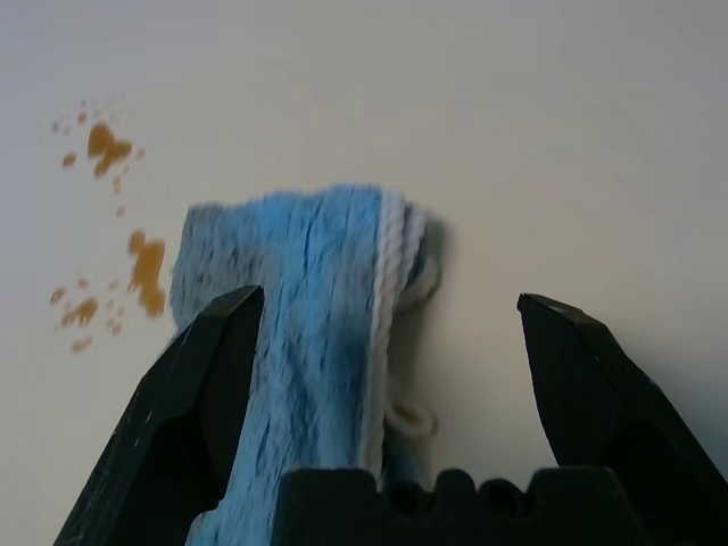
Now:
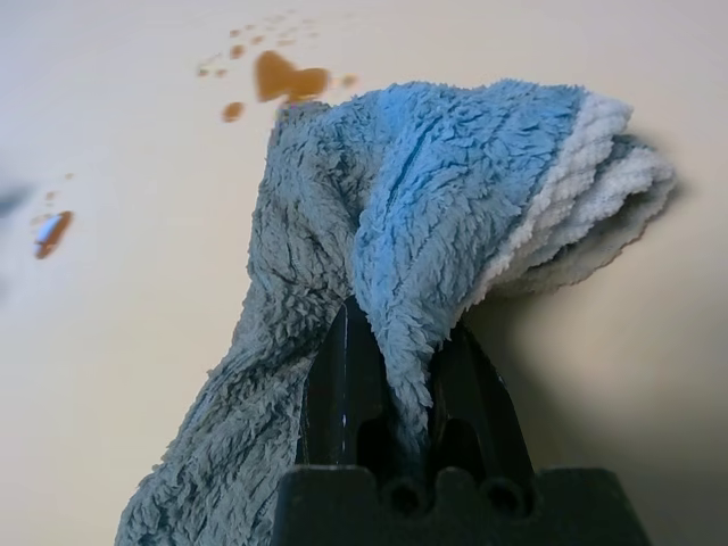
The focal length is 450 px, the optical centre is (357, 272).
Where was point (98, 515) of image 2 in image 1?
out of view
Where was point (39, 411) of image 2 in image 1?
out of view
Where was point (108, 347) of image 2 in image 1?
out of view
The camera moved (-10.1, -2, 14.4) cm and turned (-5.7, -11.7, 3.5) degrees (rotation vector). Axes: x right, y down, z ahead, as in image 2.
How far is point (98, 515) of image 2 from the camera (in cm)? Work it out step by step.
In image 1: out of view, so can't triangulate
Estimated depth ≈ 16.1 cm
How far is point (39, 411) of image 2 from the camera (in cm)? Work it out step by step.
In image 1: out of view, so can't triangulate
Estimated depth ≈ 20.6 cm
